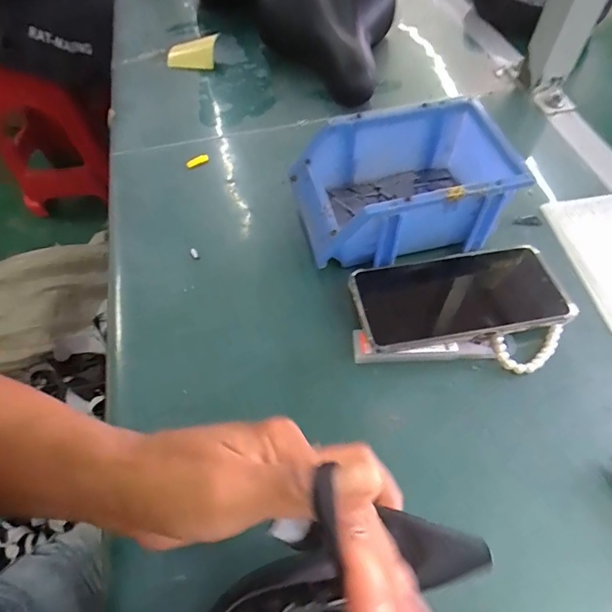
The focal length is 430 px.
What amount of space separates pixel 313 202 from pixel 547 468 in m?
0.278

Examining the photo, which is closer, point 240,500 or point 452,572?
point 240,500

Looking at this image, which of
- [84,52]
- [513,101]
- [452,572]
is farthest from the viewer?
[84,52]

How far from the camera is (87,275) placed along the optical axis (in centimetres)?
89.5

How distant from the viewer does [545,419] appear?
0.310 meters

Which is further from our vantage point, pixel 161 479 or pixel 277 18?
pixel 277 18

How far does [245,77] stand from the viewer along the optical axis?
0.598 m

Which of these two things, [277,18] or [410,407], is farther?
[277,18]

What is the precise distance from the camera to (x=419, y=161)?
0.442m

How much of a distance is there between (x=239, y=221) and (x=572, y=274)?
322mm

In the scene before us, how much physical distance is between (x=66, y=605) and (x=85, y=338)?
1.893ft

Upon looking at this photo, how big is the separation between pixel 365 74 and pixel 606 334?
404 mm

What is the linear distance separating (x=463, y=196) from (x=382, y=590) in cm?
28.0

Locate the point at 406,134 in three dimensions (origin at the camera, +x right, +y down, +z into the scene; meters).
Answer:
(0.098, -0.167, 0.415)

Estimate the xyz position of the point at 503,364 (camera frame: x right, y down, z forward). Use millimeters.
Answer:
(153, 45, 329)

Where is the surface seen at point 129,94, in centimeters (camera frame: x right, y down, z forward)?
(-23.0, -27.4, 55.3)

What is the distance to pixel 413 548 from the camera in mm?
183

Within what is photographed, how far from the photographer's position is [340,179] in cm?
43.4

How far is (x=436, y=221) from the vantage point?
358 mm

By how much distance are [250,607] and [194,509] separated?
8.5 cm

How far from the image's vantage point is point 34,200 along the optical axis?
155.1 cm

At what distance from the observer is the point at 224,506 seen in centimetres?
14.9

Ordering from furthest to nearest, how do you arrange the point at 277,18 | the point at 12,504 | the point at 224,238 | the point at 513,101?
the point at 277,18, the point at 513,101, the point at 224,238, the point at 12,504
